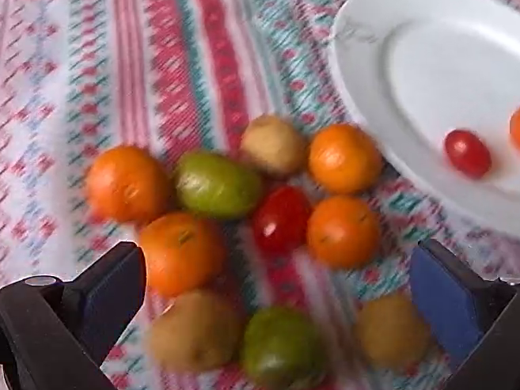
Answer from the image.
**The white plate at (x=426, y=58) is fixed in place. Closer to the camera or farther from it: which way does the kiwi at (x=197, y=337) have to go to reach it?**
farther

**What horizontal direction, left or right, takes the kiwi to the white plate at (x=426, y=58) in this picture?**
right

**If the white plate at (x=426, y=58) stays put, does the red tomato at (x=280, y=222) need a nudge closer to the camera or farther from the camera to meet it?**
farther

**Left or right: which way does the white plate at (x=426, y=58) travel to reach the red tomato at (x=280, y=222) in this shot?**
left

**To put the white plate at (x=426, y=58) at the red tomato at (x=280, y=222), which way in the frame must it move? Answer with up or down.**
down

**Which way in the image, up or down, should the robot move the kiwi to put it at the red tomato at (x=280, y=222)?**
up

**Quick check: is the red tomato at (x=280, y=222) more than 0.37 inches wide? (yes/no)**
Yes.

